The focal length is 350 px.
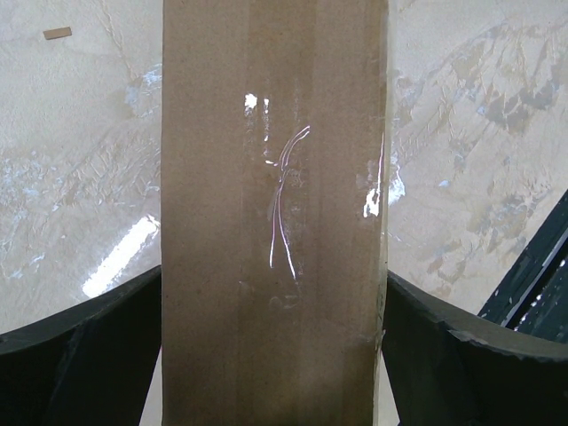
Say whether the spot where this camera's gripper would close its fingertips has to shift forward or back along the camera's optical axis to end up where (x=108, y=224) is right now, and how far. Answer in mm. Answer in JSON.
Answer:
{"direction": "forward", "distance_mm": 107}

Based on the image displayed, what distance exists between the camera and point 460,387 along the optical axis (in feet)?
0.242

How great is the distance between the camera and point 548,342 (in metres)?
0.073

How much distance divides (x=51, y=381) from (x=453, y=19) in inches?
14.44

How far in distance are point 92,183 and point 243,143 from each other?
0.681 feet

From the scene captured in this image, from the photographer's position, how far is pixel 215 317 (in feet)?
0.313

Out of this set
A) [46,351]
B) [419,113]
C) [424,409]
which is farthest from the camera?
[419,113]

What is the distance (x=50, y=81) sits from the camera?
0.796ft

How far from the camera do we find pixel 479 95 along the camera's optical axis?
1.022 feet

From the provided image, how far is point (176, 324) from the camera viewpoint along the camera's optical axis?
0.095 metres

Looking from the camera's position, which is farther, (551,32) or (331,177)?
(551,32)

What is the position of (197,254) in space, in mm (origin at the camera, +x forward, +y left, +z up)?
(93, 25, -10)

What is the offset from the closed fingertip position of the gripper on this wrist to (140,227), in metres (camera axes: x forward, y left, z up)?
(0.112, 0.104, 0.015)

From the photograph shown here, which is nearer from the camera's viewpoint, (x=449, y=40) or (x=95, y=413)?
(x=95, y=413)

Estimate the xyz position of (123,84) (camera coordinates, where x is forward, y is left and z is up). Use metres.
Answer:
(0.252, 0.122, 0.096)

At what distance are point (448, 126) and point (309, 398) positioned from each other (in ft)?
0.923

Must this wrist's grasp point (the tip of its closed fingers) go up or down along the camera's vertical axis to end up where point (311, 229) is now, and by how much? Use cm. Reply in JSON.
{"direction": "up", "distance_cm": 2.1}

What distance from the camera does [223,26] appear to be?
0.296 ft

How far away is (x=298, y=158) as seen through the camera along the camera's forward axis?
9.4 centimetres

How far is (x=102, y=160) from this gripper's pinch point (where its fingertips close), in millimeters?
178

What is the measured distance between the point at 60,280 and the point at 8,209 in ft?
0.201

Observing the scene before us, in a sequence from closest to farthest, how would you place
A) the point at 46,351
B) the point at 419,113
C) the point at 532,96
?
the point at 46,351 → the point at 419,113 → the point at 532,96

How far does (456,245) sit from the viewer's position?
1.034 feet

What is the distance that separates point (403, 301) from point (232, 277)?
54 mm

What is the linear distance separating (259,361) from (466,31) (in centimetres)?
33.7

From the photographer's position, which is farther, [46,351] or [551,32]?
[551,32]

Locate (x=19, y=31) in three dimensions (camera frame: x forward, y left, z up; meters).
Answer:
(0.237, 0.187, 0.127)
